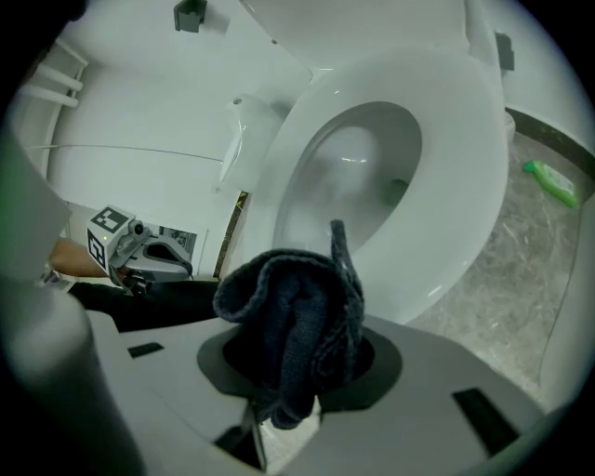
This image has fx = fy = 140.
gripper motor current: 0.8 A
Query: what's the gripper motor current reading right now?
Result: 0.8 A
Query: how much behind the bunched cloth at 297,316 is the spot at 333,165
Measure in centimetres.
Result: around 24 cm
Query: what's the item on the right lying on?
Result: the grey floor
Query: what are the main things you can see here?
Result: toilet, dark cloth, green bottle, gripper, another handheld device
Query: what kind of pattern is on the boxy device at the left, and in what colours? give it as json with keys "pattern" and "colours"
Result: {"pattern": "square fiducial-style markers", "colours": ["black", "white"]}
